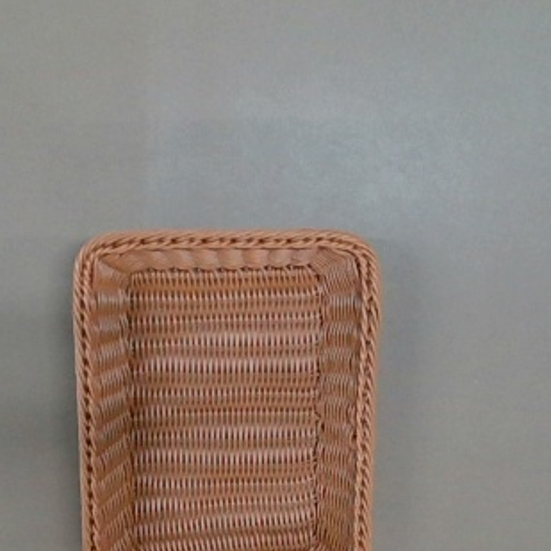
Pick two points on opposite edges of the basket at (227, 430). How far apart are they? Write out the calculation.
True size ≈ 24.2 cm
Edges: (79, 428), (371, 428)
Apparent size = 371 − 79 = 292 px
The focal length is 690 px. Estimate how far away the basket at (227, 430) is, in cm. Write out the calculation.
Distance from the camera = focal length × true size ÷ apparent size = 690 × 24.2 ÷ 292 = 57.2 cm
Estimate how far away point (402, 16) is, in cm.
57.7
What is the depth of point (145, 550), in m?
0.65
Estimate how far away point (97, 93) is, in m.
0.58
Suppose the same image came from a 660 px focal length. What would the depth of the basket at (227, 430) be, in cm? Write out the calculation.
Distance from the camera = focal length × true size ÷ apparent size = 660 × 24.2 ÷ 292 = 54.7 cm
